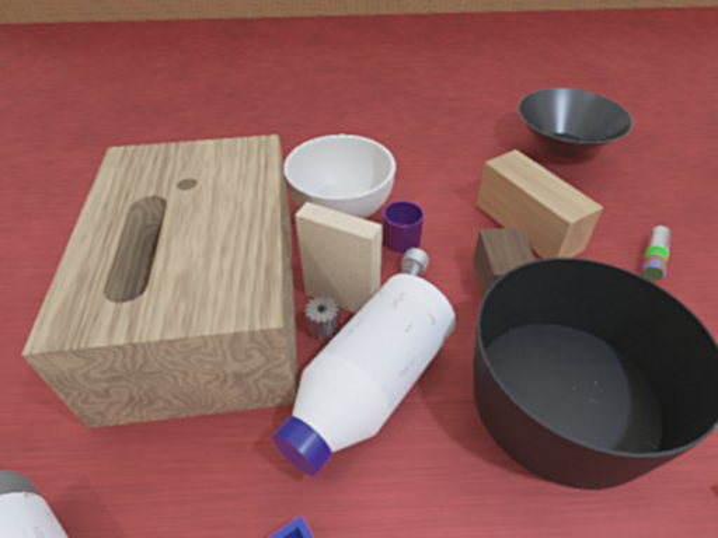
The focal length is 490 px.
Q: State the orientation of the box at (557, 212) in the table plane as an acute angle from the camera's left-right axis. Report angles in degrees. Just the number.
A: 59
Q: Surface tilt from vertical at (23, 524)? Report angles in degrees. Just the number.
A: 39
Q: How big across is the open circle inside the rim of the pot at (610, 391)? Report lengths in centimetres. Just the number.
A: 12.1
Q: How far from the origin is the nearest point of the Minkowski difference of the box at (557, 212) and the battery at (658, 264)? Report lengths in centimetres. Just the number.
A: 4.2
